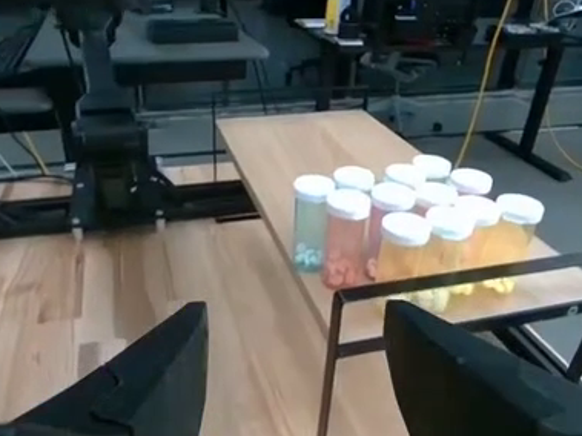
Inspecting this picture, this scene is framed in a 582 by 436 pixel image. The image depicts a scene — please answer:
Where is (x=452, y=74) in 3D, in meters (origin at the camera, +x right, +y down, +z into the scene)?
(1.144, -1.024, 3.676)

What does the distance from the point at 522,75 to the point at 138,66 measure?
12.454 feet

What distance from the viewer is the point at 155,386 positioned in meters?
0.065

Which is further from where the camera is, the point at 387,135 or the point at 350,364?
the point at 387,135

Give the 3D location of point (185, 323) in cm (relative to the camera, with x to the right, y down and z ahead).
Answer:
(-2.0, 2.0, 9.1)

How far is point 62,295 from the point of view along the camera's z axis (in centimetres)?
52.3

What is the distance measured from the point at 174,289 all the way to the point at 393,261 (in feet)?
1.078

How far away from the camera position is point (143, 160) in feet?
2.125

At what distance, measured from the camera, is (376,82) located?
3.508 meters

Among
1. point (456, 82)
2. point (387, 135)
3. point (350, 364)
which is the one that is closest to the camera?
point (350, 364)

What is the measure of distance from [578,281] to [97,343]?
405 millimetres

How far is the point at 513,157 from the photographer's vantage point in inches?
125.17

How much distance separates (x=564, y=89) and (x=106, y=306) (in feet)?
16.221

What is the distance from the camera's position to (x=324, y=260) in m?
0.326

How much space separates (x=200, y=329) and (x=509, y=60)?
4.337 m

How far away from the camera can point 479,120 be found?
143.26 inches

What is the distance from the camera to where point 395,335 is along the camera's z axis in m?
0.098

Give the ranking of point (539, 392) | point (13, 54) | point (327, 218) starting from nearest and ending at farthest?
point (539, 392) → point (327, 218) → point (13, 54)

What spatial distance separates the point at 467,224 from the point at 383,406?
0.683ft

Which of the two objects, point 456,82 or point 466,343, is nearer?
point 466,343

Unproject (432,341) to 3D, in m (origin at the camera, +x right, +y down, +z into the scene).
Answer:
(0.023, 0.021, 0.084)

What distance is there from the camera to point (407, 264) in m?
0.282

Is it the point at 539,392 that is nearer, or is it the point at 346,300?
the point at 539,392
